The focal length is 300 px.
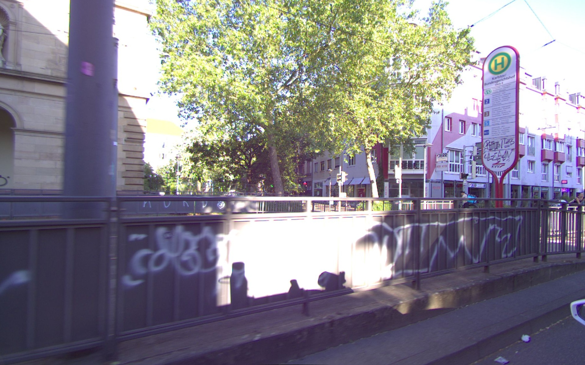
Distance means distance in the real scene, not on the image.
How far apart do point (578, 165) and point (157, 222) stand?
66.0 meters

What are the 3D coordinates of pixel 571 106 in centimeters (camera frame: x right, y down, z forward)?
(4495, -1233, 4877)

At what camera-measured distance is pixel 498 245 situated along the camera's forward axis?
4.20 m

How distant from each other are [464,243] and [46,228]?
10129 millimetres

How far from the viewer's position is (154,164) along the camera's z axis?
7790 cm

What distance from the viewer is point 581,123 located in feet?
163

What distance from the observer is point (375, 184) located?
31615 millimetres

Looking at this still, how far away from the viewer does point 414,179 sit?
3355cm

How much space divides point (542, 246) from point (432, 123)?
28.4 meters

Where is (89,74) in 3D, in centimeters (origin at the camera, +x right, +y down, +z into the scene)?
(-129, -67, 189)

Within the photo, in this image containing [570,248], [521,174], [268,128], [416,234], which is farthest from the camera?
[521,174]

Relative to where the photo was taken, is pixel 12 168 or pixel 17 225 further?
pixel 12 168

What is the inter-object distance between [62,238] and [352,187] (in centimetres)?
3219

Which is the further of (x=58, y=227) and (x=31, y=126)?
(x=31, y=126)

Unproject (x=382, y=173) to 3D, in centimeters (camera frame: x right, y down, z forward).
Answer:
(909, -116, 3119)

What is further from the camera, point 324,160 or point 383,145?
point 324,160

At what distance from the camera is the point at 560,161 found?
153 ft

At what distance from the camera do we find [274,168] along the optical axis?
20.6 m

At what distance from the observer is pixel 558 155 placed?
44858mm

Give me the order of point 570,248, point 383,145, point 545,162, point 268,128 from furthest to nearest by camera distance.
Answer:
1. point 545,162
2. point 383,145
3. point 268,128
4. point 570,248

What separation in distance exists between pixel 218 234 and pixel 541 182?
5118 cm

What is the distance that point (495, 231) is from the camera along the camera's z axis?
4.17 metres

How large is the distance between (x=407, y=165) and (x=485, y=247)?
27.0 metres
